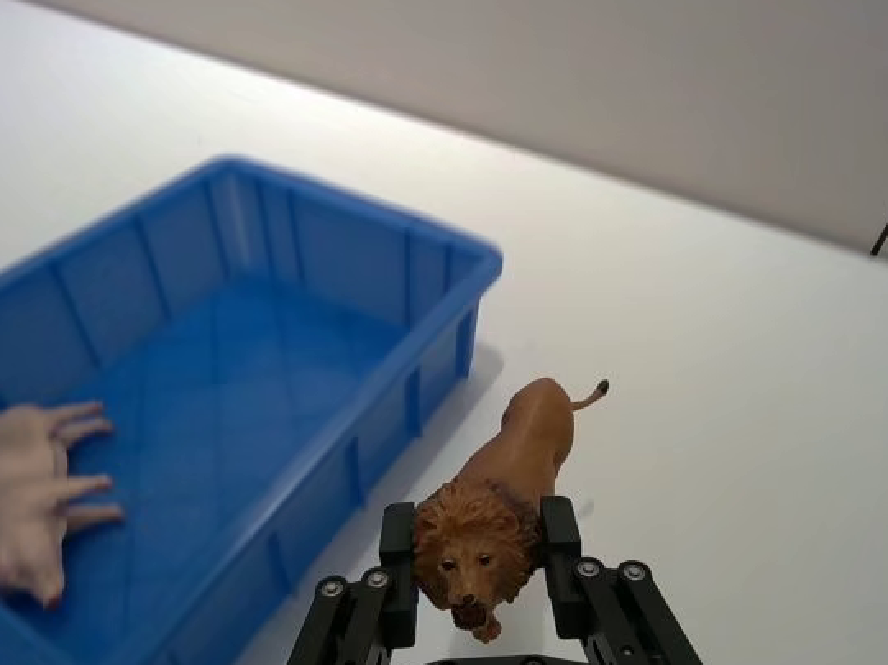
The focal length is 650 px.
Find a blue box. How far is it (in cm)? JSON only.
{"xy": [381, 217], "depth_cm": 33.3}
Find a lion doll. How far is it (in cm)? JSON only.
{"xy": [517, 454], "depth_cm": 18.0}
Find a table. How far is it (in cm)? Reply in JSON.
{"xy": [793, 389], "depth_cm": 35.6}
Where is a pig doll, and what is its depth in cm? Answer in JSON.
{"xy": [27, 488], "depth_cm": 24.3}
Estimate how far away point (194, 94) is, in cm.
58.3
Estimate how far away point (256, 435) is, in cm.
30.9
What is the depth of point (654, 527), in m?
0.286
